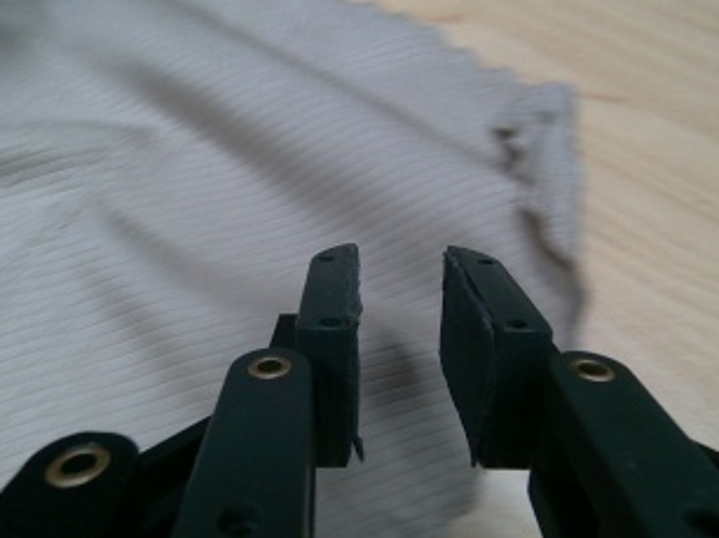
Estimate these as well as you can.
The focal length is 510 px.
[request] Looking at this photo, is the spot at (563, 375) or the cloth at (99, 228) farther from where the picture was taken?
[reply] The cloth at (99, 228)
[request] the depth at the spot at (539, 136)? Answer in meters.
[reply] 0.16 meters
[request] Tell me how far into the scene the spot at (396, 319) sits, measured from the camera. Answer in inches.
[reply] 5 inches
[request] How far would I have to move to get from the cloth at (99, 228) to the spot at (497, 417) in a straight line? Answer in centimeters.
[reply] 11 centimeters
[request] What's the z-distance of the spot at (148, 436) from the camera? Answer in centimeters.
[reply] 11 centimeters
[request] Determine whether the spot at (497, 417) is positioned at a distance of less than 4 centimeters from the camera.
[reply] No
